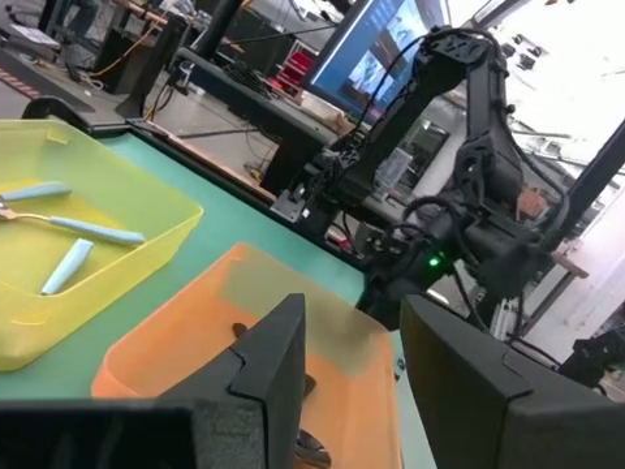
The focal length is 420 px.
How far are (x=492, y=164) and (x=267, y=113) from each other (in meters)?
0.671

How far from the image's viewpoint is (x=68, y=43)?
3517 mm

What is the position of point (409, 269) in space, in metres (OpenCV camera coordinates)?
(0.105, 0.037, 0.456)

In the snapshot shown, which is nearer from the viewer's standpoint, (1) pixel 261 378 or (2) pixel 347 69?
(1) pixel 261 378

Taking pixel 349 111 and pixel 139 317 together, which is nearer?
pixel 139 317

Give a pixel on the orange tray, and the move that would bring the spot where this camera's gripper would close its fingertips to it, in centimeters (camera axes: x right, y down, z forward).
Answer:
(179,345), offset (-12.7, 7.7, 25.8)

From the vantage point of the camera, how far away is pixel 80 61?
139.72 inches

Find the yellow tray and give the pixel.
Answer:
(126,254)

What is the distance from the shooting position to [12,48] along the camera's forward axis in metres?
3.457

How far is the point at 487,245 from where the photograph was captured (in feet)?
1.368

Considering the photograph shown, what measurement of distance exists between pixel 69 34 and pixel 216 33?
10.347 feet

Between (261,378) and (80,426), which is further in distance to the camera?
(261,378)

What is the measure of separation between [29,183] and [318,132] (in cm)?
62.4

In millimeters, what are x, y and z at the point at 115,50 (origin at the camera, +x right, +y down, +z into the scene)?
(-1617, -1512, 3469)

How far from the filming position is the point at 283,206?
2.697ft

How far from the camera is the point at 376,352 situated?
1.427 ft

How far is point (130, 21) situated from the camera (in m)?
3.400

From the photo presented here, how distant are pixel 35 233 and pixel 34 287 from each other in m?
0.079

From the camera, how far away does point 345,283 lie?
71.9 cm
